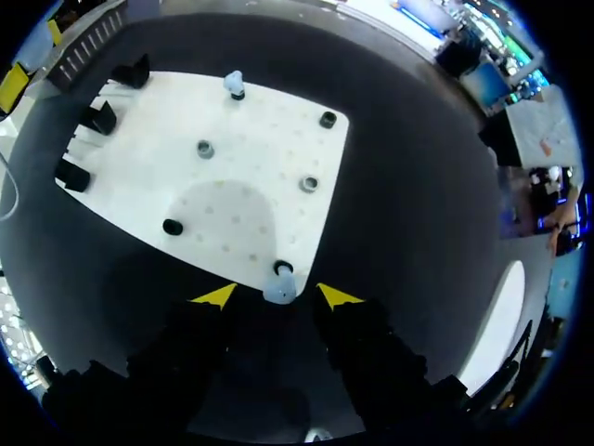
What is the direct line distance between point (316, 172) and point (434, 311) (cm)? The Euclidean distance from point (316, 172) to point (434, 311) measures 19.1 centimetres.
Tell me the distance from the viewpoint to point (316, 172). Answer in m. Point (316, 172) has a depth from the camera of 0.142 metres.
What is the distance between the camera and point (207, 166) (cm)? Point (207, 166) appears at a camera distance of 13.2 centimetres.
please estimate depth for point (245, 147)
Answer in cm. The camera is separated from point (245, 147) by 13.7 centimetres.
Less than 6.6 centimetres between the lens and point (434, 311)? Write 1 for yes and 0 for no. 0
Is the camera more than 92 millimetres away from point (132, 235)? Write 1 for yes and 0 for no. 1
